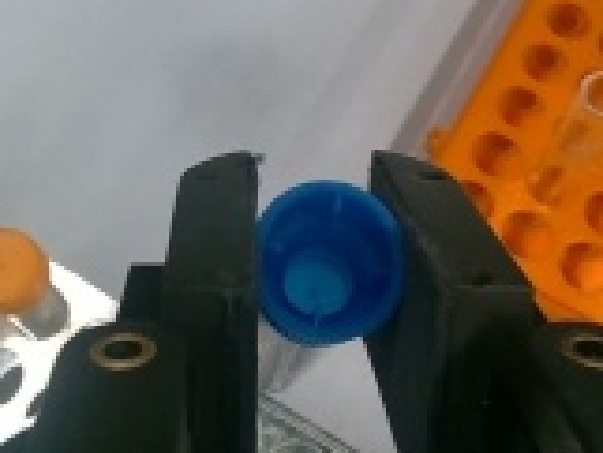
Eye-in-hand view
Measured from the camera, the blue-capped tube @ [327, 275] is 9.5 cm away.
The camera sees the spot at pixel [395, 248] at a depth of 9.3 cm.
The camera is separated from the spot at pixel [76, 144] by 35.1 cm.
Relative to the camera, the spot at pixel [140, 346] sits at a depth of 7.2 cm.
